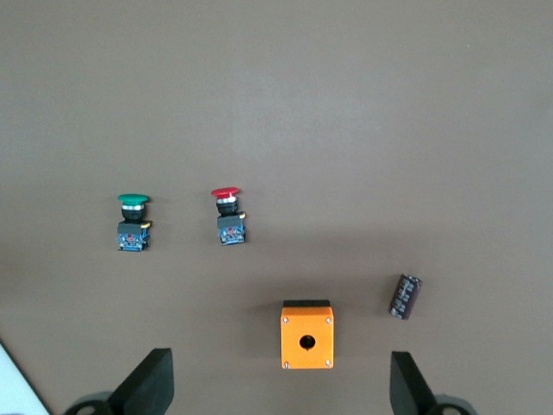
I need to move sideways to line up with the red cap, and the move is 10 centimeters left.
Depth-wise, along the approach, the orange box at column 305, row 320 lies in front of the fingers by 33 centimeters.
Counting only the direction the gripper points, the red cap is ahead of the jaw tips by 35 centimeters.
